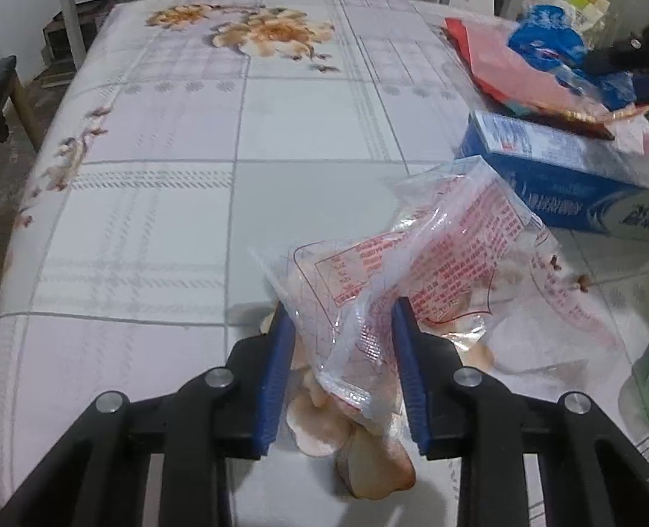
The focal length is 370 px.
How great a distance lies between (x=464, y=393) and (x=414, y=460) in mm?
69

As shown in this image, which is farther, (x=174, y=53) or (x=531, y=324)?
(x=174, y=53)

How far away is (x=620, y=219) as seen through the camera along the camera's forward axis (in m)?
0.18

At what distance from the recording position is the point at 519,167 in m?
0.16

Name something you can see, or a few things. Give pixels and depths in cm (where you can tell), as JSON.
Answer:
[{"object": "clear bag", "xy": [404, 263]}, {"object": "long blue carton", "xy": [579, 179], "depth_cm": 16.1}]

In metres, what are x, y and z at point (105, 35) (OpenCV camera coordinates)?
(-0.259, -0.250, 0.311)

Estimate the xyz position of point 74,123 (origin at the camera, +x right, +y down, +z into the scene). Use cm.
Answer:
(-18.4, -9.4, 21.0)

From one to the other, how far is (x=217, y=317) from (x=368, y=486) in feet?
0.29

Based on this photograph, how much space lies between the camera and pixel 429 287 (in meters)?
0.13

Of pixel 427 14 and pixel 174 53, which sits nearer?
pixel 174 53

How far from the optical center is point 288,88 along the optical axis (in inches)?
9.74

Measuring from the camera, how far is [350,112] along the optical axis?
236mm

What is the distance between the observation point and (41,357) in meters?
0.12

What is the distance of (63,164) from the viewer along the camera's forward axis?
7.30 inches

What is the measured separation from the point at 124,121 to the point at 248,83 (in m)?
0.10

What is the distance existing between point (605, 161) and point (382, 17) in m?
0.31

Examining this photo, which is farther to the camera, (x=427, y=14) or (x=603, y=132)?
(x=427, y=14)

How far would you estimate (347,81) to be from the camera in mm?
261
